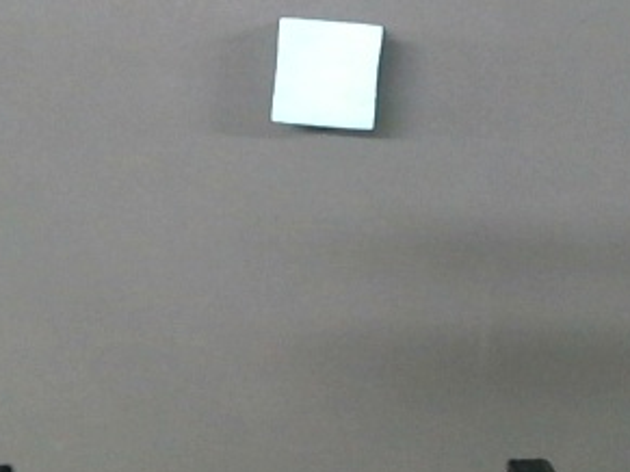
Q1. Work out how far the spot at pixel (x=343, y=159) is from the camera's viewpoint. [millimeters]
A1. around 543 millimeters

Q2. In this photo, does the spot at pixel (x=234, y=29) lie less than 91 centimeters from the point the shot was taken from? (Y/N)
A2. Y

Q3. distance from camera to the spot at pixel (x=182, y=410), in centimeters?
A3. around 59.3 centimeters

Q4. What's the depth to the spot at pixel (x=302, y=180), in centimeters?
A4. around 54.8 centimeters

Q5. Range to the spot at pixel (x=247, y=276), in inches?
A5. around 22.3 inches

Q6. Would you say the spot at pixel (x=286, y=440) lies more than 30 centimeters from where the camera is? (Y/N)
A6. Y

